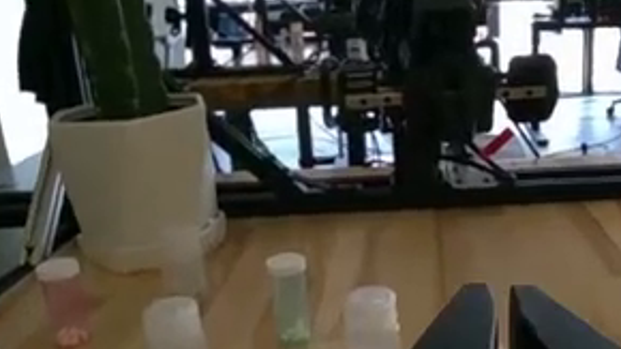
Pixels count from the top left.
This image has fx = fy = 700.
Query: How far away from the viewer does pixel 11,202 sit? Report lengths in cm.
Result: Approximately 85.4 cm.
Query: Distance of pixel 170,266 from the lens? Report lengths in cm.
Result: 62.1 cm from the camera.
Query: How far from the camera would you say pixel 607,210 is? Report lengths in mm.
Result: Maybe 698 mm.
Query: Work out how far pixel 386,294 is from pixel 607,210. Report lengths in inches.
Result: Close to 14.6 in.
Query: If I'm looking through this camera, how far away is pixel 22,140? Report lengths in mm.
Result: Estimated at 4360 mm.
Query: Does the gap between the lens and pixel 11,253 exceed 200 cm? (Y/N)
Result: N.
